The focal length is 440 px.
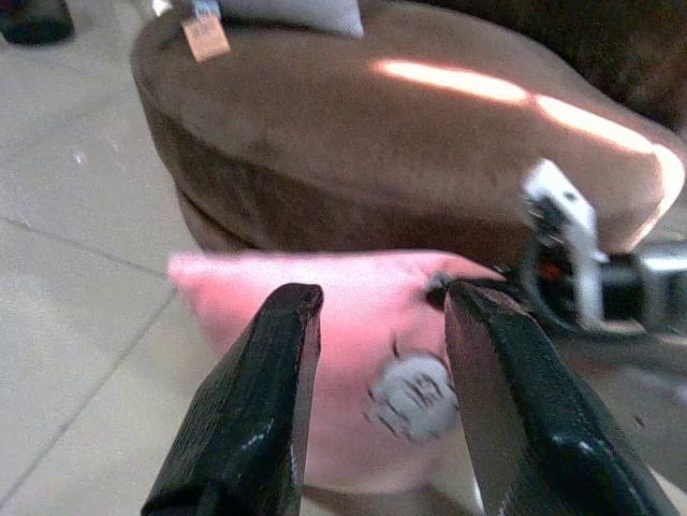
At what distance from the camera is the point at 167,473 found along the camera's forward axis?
0.059 meters

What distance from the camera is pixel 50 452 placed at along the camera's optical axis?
0.571 meters

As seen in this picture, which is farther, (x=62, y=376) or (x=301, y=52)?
(x=62, y=376)

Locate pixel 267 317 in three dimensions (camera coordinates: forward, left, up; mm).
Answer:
(77, 14, -10)

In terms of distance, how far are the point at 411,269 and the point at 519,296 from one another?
9.4 cm

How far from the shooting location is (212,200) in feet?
1.926

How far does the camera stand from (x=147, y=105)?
22.43 inches

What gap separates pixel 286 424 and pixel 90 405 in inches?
26.81

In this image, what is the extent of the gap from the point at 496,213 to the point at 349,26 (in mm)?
295

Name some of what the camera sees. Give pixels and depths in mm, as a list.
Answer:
- pillow (365,312): 349 mm

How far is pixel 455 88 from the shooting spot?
0.493 meters

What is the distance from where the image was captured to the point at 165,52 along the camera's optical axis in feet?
1.748

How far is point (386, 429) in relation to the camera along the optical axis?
14.88 inches

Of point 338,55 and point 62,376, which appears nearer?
point 338,55

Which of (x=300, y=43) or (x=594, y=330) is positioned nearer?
(x=594, y=330)

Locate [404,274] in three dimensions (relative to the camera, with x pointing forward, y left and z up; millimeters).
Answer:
(356, -45, -13)

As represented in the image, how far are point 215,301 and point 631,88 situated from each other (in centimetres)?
59.7

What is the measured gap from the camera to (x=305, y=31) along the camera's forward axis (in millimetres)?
530
